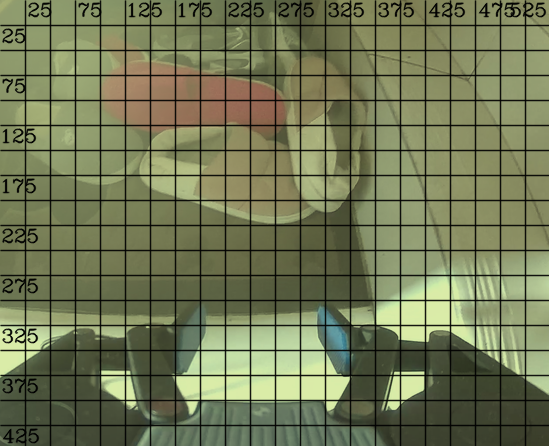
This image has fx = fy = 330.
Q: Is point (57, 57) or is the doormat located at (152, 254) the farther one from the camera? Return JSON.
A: {"answer": "point (57, 57)"}
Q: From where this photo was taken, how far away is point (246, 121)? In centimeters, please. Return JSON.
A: {"answer_cm": 43.7}
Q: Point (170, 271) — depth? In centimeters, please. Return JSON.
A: {"answer_cm": 40.8}
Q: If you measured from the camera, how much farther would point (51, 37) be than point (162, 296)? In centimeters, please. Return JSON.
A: {"answer_cm": 22.4}
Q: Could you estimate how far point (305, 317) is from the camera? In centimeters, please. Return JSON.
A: {"answer_cm": 41.3}
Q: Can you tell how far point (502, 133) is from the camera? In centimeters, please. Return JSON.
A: {"answer_cm": 39.2}
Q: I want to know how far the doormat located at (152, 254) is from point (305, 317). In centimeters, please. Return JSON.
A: {"answer_cm": 21.9}
